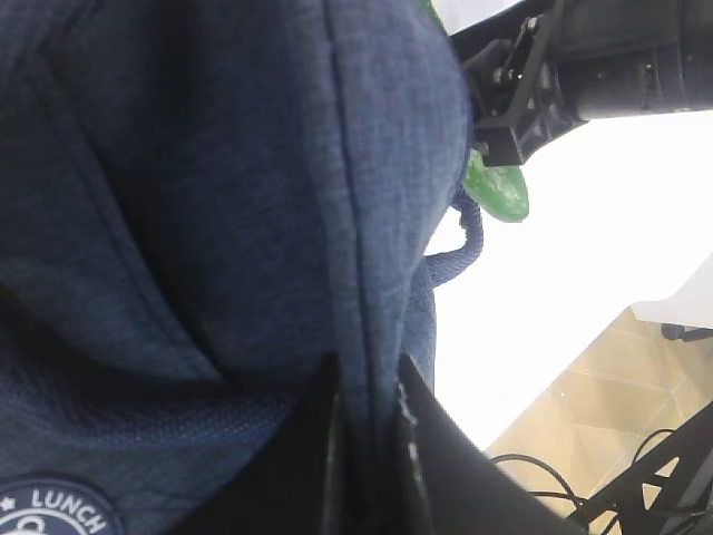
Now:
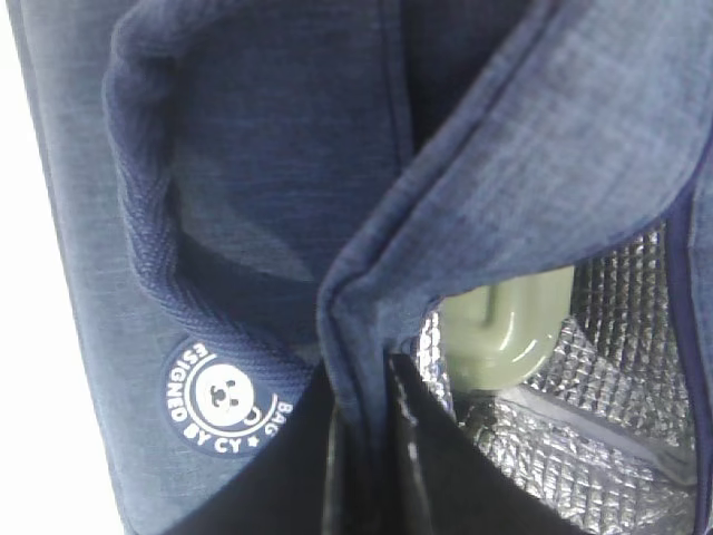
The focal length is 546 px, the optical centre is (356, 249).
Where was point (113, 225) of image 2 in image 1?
out of view
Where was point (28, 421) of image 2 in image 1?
out of view
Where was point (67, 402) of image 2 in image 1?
out of view
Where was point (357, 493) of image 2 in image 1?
on the gripper
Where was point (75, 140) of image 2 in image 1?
out of view
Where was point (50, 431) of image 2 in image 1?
out of view
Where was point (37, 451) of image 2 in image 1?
out of view
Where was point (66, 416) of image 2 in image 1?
out of view
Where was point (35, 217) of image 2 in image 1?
out of view
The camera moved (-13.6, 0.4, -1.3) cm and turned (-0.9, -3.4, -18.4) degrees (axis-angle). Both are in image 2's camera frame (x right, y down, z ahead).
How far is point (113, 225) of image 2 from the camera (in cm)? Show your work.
Same point in image 1: out of view, so can't triangulate
Depth ≈ 13.8 cm
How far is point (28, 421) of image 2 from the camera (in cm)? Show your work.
Same point in image 1: out of view, so can't triangulate
Depth ≈ 23.0 cm
